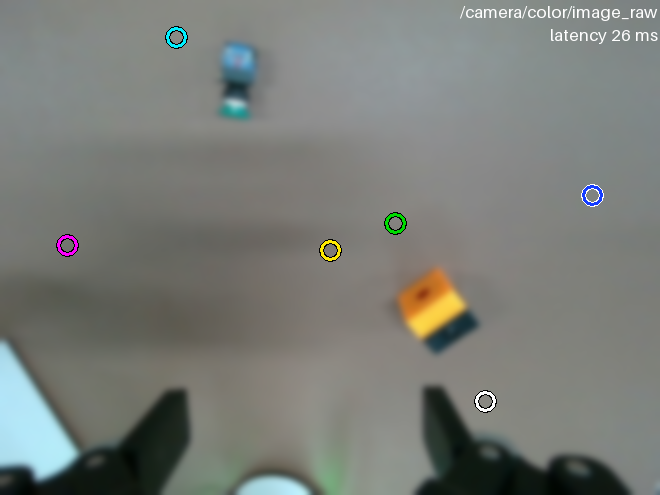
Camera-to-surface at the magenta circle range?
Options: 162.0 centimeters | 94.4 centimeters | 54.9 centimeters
54.9 centimeters
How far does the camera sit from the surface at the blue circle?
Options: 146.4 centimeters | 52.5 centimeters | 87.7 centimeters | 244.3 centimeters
52.5 centimeters
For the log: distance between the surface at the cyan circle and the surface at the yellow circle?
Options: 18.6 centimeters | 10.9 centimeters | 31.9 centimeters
31.9 centimeters
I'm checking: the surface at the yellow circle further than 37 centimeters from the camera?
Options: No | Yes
Yes
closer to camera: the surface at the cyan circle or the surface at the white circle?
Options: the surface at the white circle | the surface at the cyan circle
the surface at the cyan circle
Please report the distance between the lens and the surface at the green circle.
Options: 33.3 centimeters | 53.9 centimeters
53.9 centimeters
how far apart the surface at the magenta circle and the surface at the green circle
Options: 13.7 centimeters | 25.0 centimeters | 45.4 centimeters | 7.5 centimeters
45.4 centimeters
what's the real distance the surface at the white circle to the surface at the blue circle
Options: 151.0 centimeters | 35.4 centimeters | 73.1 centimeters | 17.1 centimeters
35.4 centimeters
